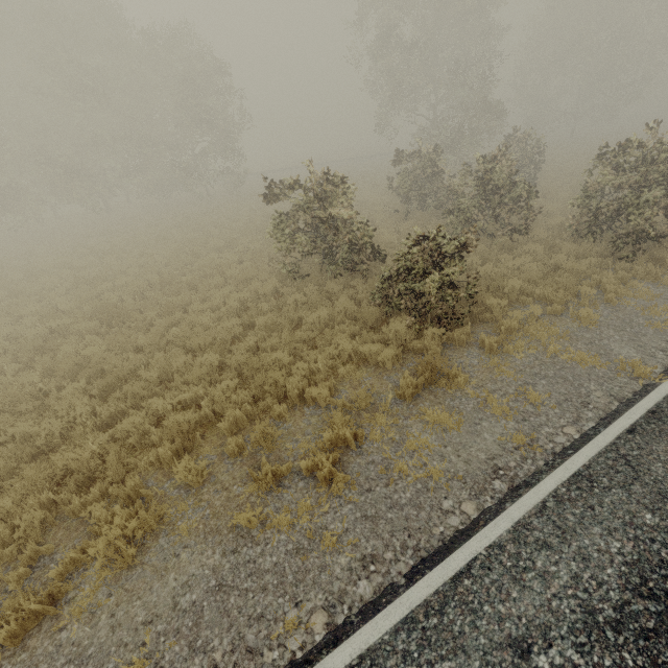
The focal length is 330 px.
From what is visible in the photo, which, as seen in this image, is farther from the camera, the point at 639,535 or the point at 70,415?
the point at 70,415

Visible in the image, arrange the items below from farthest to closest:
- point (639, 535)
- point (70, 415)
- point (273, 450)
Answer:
1. point (70, 415)
2. point (273, 450)
3. point (639, 535)

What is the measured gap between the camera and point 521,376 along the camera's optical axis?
664 centimetres

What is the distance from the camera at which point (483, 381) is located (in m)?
6.71

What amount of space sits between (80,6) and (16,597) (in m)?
32.0

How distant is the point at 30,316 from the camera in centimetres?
1116

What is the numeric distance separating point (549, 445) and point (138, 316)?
35.6ft

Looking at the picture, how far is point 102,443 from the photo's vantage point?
5.84 metres

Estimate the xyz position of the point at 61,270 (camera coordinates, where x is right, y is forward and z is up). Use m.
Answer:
(-13.38, 16.38, 3.10)

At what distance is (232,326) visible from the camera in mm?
9594

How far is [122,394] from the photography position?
7488 millimetres

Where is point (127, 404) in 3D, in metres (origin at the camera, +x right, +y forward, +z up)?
(-4.25, 6.89, -1.45)

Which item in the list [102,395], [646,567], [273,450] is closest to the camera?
[646,567]

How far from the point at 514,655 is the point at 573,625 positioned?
2.27 ft

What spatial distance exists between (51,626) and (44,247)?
2345 cm

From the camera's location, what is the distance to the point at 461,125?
993 inches

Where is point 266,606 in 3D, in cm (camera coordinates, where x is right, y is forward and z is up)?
(-78, 388, -317)

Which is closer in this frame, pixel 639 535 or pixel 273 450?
pixel 639 535

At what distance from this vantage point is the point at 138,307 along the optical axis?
11.6m

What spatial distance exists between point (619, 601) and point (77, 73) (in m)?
31.7

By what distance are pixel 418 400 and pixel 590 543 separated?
3123mm

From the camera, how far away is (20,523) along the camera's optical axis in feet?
15.9

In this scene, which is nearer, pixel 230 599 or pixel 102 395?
pixel 230 599
